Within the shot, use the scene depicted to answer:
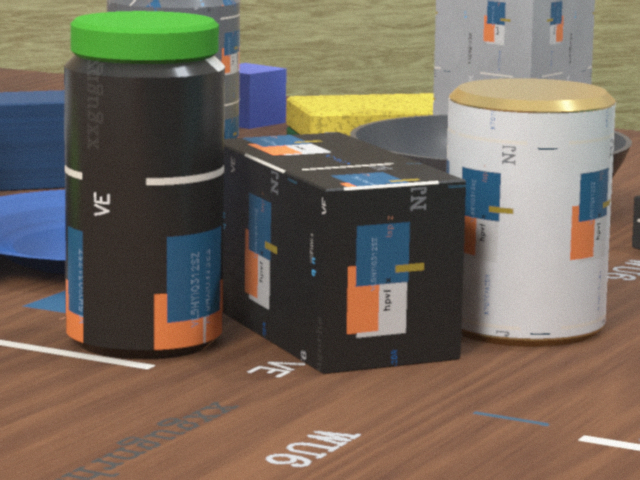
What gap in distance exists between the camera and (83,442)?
2.843 feet

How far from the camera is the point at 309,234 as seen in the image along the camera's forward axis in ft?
3.166

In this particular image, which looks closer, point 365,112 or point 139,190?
point 139,190

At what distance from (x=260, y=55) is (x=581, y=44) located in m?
2.431

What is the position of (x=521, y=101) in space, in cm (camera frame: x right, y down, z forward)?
(8.7, -6.0, 99.1)

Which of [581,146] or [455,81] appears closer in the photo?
[581,146]

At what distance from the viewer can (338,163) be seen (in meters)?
1.004

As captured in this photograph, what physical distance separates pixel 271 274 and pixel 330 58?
9.467 feet

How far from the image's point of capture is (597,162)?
1004 mm

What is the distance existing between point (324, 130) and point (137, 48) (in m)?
0.526

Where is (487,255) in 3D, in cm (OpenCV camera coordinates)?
(7.4, 0.7, 100.7)

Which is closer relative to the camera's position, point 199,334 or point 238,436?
point 238,436

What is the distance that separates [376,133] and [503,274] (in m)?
0.317

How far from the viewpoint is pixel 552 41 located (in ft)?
4.536

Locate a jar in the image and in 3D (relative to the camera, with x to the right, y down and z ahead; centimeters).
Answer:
[144, 184], at (-7.3, -2.3, 95.9)

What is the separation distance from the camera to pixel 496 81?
3.424ft

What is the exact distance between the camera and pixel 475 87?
102.5 centimetres

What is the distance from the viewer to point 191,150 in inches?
37.96
